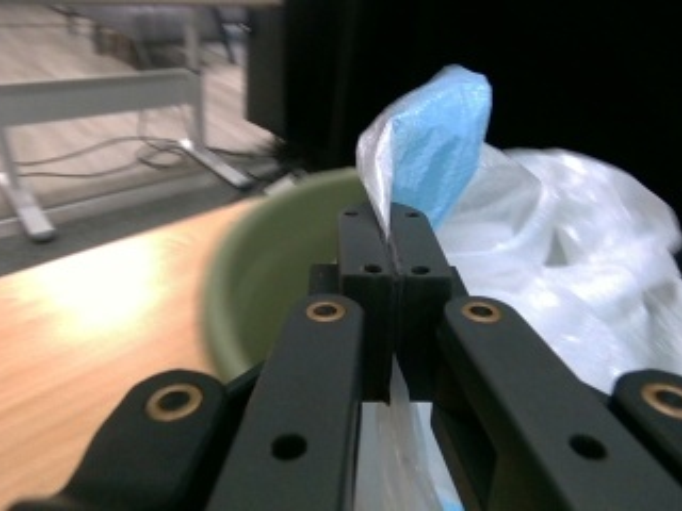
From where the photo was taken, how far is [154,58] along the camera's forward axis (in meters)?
2.586

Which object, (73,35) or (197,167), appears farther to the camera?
(73,35)

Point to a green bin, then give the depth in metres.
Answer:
(271, 265), 0.236 metres

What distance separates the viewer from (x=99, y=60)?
3059mm

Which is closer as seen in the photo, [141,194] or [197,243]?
[197,243]

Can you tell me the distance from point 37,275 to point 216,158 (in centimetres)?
167.9

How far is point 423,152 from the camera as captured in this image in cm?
13.4

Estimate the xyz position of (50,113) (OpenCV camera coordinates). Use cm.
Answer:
(-100.6, -49.1, 160.7)

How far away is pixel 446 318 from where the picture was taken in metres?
0.076

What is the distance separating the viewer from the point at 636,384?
60mm

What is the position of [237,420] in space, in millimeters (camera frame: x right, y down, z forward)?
(-14, 23, 65)

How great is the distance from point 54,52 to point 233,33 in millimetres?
1200

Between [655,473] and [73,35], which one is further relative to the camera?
[73,35]

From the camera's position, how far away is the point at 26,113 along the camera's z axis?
156.0 cm

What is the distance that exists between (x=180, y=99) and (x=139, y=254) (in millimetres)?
1596

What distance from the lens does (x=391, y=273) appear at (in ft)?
0.280

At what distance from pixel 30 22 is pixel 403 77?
3.575m

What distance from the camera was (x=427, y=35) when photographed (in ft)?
4.629
